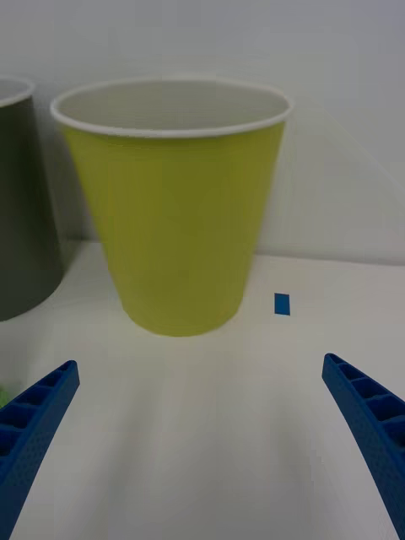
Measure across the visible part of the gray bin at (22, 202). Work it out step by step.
Actual size ~ 24.2 cm
Edges: (32, 86), (32, 308)
Size in pixels = 308 - 86 = 222 px
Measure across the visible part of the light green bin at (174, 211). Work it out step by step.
Actual size ~ 28.0 cm
Edges: (141, 326), (175, 78)
Size in pixels = sqrt((175 - 141)**2 + (326 - 78)**2) = 250 px
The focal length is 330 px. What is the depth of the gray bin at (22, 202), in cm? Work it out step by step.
Distance from the camera = focal length * actual size / size in pixels = 330 * 24.2 / 222 = 36.0 cm
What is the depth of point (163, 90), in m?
0.368
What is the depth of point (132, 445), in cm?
28.0
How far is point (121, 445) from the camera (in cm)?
28.0
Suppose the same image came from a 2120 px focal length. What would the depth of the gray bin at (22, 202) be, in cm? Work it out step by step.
Distance from the camera = focal length * actual size / size in pixels = 2120 * 24.2 / 222 = 231.1 cm
